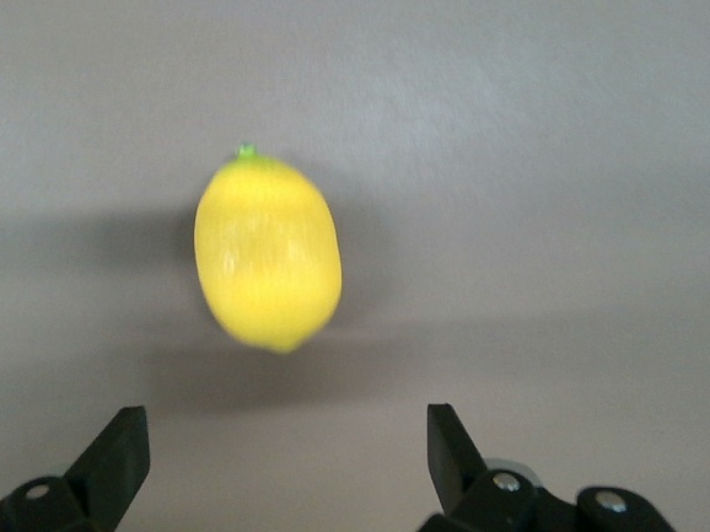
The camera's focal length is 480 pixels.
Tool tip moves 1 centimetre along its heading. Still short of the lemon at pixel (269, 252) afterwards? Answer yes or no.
Yes.
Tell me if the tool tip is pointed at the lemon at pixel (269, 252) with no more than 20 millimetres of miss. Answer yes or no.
No.
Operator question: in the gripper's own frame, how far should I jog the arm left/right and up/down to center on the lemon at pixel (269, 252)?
Left by 8 millimetres, then up by 52 millimetres.
